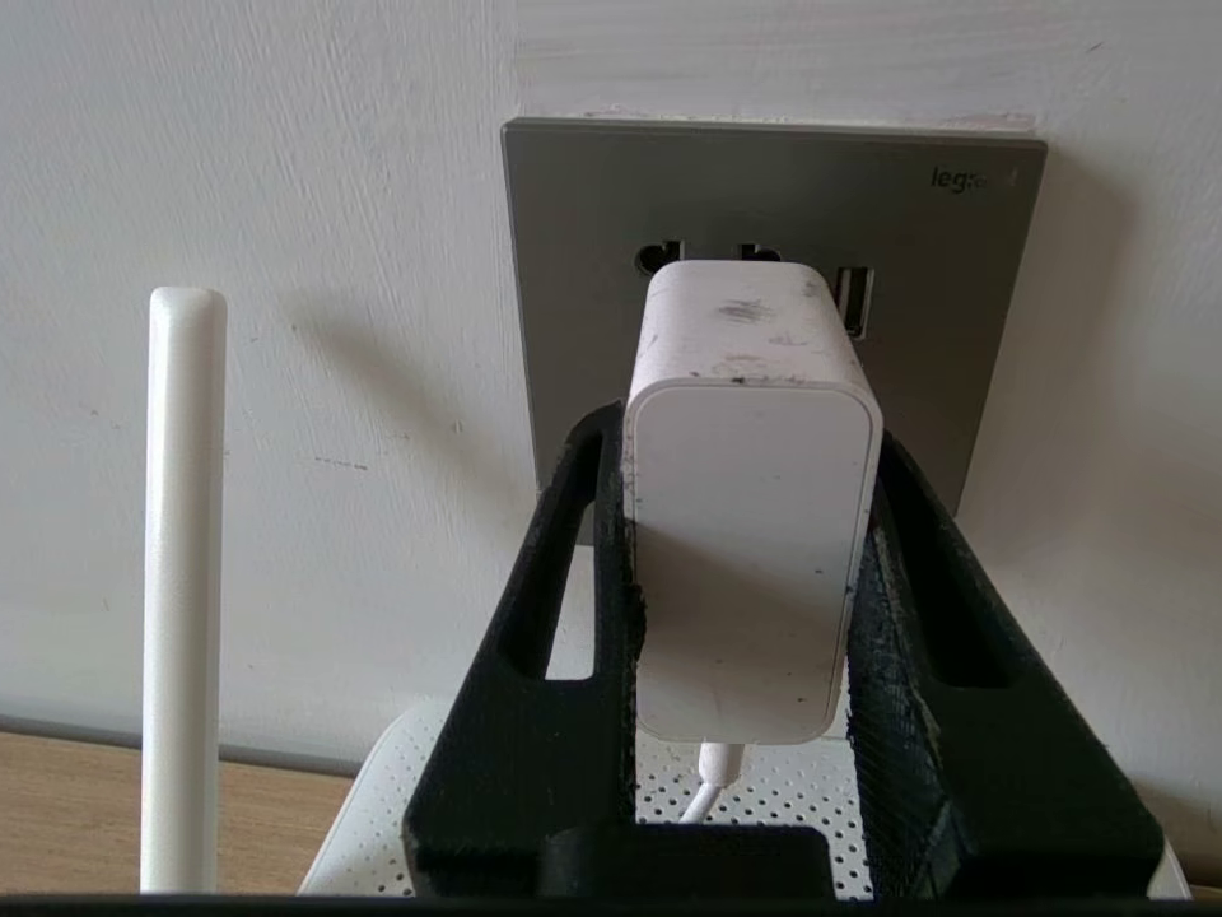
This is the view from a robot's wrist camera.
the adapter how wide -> 2.9 cm.
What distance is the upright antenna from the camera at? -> 15.5 cm.
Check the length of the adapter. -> 7.1 cm.
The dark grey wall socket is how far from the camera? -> 12.6 cm.
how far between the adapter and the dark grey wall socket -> 5.4 cm.
